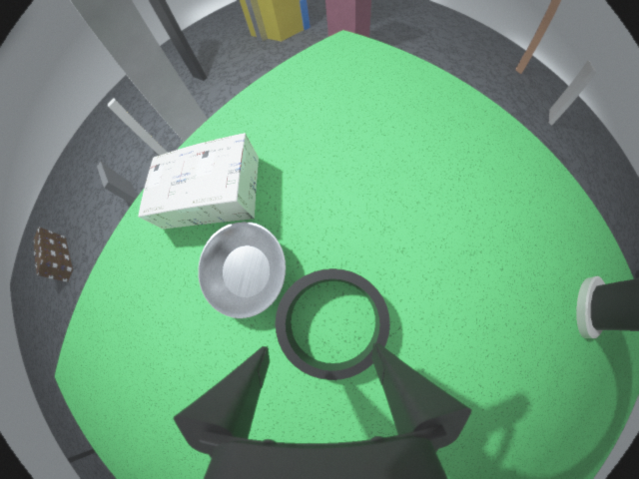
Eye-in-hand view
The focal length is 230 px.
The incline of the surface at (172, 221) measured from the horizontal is 90°.
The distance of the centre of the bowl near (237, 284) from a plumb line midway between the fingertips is 97 mm.
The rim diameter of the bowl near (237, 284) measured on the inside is 85 mm.
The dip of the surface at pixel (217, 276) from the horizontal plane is 34°.
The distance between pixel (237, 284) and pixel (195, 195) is 94 mm.
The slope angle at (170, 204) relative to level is 0°.
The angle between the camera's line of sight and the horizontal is 74°.
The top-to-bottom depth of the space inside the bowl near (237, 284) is 17 mm.
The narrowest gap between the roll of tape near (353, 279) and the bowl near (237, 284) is 5 mm.
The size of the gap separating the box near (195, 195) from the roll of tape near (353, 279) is 81 mm.
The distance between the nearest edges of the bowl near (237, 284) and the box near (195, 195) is 10 mm.
